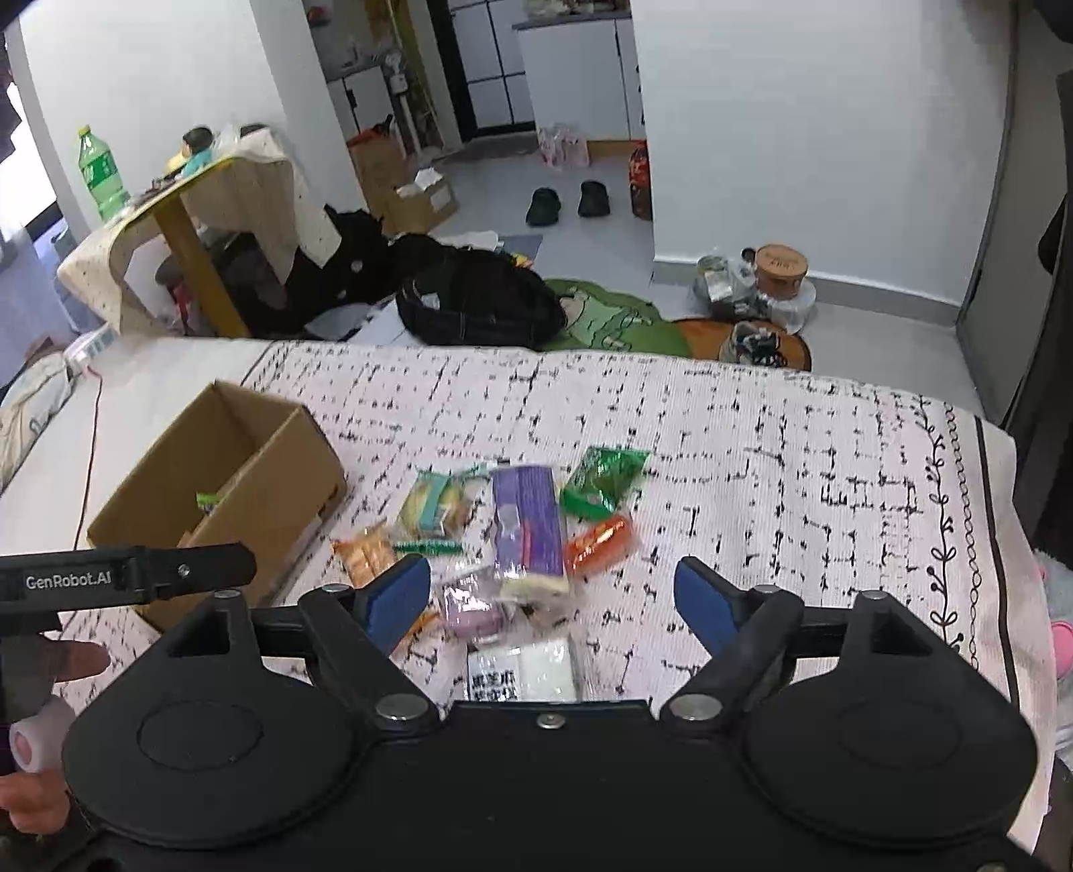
- If the box at (210, 455) were shoved to the left across the picture, would it head toward the edge or the middle?
- The edge.
- Is it true that the box at (210, 455) is anywhere but the left half of the image?
- No.
